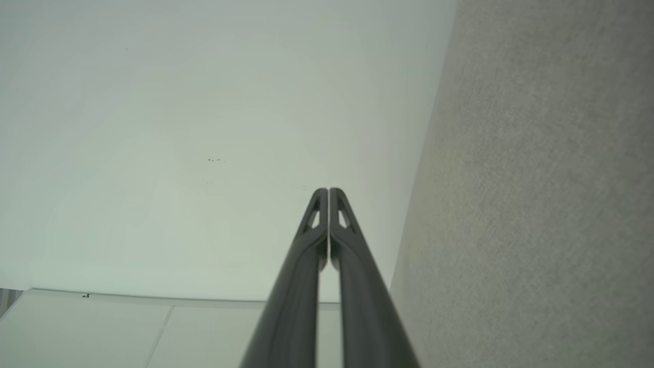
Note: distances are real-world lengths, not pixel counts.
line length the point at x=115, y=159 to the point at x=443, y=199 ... 68 centimetres
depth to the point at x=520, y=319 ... 17 centimetres
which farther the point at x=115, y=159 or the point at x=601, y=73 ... The point at x=115, y=159
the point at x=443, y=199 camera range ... 29 centimetres
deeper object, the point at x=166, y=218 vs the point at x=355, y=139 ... The point at x=166, y=218
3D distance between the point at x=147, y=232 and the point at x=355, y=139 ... 60 centimetres
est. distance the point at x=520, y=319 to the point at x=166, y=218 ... 72 centimetres
